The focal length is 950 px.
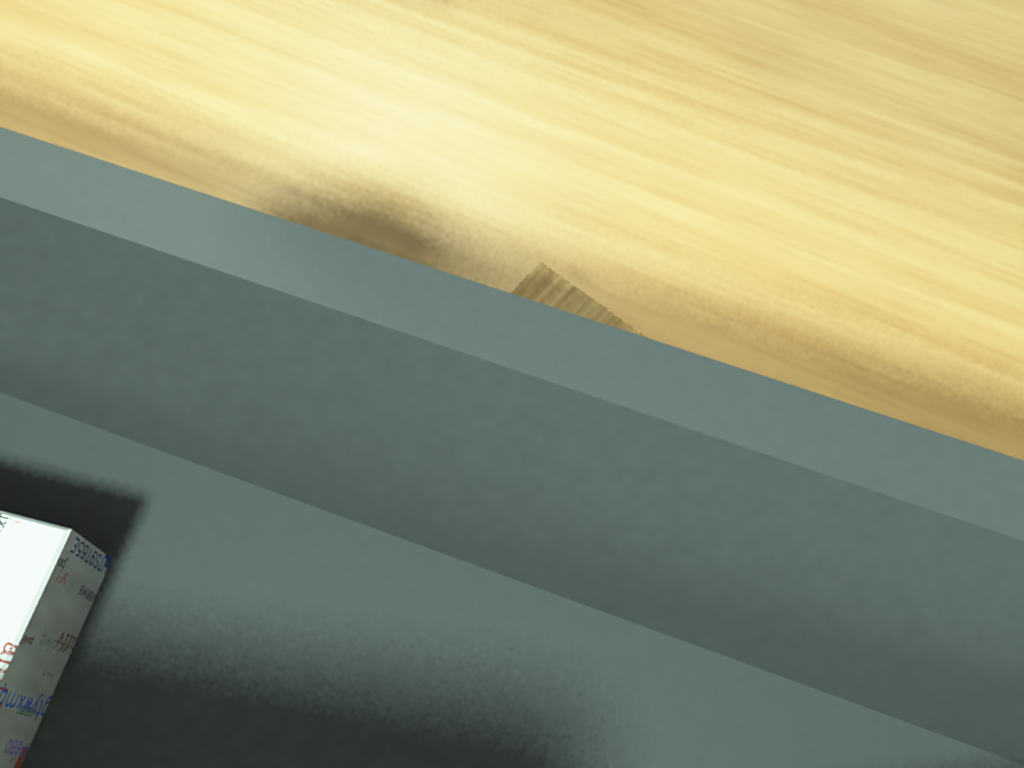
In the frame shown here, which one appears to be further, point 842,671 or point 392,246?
point 392,246

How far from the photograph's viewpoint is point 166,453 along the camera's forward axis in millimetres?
248

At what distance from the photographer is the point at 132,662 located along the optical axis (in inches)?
8.88

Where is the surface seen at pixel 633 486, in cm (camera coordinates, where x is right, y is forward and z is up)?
(2.0, 15.4, -1.7)

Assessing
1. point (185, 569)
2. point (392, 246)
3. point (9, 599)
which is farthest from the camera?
point (392, 246)

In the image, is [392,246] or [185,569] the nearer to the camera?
[185,569]

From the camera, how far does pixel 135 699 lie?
222mm

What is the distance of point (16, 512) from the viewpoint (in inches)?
9.46

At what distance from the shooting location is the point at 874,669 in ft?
0.65

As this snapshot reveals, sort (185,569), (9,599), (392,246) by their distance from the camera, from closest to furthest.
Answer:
(9,599)
(185,569)
(392,246)

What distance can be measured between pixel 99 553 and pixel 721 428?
0.543 feet

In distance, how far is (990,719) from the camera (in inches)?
7.83

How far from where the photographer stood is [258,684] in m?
0.22

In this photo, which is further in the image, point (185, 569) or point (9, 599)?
point (185, 569)

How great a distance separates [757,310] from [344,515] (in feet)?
0.43

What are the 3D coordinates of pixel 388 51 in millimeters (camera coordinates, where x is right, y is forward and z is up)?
(-41, 313, 110)

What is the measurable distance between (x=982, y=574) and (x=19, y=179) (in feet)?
0.50

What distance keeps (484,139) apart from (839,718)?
19.4 cm

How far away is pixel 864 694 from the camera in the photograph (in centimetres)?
21.6

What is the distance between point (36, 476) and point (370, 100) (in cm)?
15.1

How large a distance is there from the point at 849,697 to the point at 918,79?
20.5 cm

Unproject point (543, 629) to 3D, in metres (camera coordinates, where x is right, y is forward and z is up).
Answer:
(0.008, 0.232, -0.060)

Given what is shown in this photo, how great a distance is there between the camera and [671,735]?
222 mm
